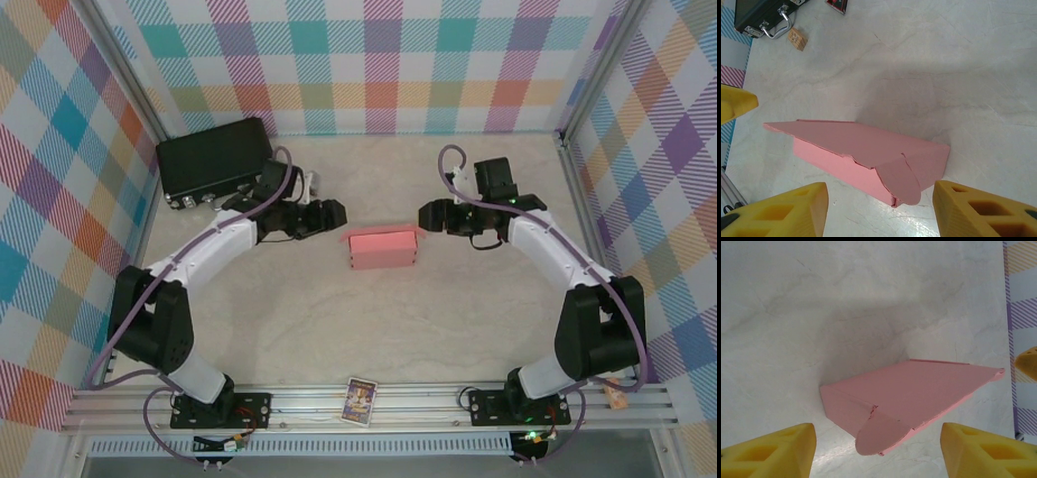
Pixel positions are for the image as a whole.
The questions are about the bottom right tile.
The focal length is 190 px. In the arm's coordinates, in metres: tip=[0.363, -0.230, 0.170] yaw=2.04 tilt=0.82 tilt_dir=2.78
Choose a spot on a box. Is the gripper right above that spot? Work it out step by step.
Box: pixel (919, 389)
Where the gripper would land: (791, 400)
Offset right in the picture ≈ 0.085 m
Offset up in the picture ≈ 0.012 m
Picture right, in the arm's axes = (cos(yaw), sin(yaw)) = (cos(2.04), sin(2.04)) = (-0.452, 0.892)
Picture up, in the arm's axes = (-sin(yaw), cos(yaw)) = (-0.892, -0.452)
Move = offset right × picture right + offset up × picture up = 0.085 × (-0.452, 0.892) + 0.012 × (-0.892, -0.452) = (-0.049, 0.070) m
Target = tip + move = (0.363, -0.230) + (-0.049, 0.070) = (0.314, -0.160) m
Distance to move = √((-0.049)² + 0.070²) = 0.085 m
Lined up (within 0.02 m)? 0.085 ≥ 0.02, so no
